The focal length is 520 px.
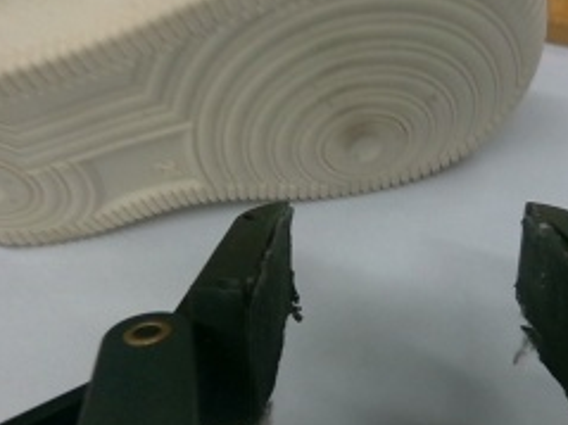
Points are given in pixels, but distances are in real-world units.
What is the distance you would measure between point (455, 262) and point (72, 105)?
9.7cm

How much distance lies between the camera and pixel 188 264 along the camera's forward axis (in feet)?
0.471

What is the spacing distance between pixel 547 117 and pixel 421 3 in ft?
0.261

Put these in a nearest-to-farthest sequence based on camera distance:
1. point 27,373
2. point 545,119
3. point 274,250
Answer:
1. point 274,250
2. point 27,373
3. point 545,119

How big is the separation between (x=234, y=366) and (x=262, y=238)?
22mm

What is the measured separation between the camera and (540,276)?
8.3 centimetres

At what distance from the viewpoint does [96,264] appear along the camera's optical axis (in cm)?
14.8

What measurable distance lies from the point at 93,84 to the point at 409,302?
0.087 metres

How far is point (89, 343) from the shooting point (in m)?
0.135

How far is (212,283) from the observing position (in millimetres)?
73

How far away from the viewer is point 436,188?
14.6 centimetres

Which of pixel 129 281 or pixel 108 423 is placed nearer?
pixel 108 423

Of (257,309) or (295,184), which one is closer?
(257,309)

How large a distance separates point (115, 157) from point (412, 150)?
0.075m

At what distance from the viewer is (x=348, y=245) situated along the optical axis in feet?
0.458

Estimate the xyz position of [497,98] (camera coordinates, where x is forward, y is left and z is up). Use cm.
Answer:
(12.8, -5.6, 3.0)

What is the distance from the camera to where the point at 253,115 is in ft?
0.398

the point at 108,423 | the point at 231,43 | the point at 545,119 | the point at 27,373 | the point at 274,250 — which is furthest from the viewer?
the point at 545,119

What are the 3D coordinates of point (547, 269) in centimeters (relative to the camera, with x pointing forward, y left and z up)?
(8.0, -4.4, -1.0)

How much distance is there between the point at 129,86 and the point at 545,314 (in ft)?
0.304

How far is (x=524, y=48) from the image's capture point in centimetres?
11.7

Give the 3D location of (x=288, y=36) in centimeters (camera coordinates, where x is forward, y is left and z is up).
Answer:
(10.5, -0.1, 3.6)

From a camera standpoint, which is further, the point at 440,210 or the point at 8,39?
the point at 440,210
